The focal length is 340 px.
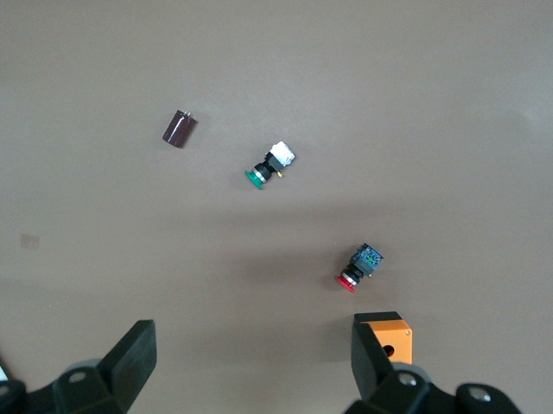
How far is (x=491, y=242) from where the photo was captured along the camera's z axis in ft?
1.841

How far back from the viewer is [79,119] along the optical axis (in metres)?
0.528

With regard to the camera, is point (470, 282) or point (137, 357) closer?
point (137, 357)

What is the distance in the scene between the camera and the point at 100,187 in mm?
544

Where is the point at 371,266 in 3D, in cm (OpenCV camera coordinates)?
(14.9, 9.4, 53.5)

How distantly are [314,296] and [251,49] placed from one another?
0.414 meters

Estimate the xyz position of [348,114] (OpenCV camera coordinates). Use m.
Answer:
(0.111, -0.150, 0.530)

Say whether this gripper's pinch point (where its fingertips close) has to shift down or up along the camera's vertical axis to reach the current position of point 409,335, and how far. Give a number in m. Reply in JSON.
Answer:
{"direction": "down", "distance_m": 0.138}

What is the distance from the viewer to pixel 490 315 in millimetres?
579

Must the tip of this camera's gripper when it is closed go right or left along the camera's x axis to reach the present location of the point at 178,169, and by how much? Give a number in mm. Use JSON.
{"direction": "left", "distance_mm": 151}

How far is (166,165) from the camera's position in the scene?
53.9 cm

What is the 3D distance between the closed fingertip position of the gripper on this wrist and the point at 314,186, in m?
0.400

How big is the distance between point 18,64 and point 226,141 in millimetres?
344

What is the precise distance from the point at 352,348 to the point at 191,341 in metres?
0.504

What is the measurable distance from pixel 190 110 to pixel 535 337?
709mm

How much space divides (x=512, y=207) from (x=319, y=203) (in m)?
0.325

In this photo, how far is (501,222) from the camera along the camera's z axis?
55.6cm

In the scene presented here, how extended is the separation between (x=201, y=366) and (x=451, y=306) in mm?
450

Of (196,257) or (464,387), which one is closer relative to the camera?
(464,387)

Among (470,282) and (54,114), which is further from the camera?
(470,282)

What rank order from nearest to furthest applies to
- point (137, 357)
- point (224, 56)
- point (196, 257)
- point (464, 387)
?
1. point (464, 387)
2. point (137, 357)
3. point (224, 56)
4. point (196, 257)

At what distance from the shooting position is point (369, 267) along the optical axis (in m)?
0.535

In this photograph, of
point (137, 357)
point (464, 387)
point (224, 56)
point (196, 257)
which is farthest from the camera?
point (196, 257)

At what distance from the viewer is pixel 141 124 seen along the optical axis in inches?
20.87

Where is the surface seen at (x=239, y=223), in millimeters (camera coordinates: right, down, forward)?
(-64, 26, 553)

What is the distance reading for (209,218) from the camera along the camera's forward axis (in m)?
0.552

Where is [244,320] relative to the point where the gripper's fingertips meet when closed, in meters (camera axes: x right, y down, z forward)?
(-0.049, 0.134, 0.413)
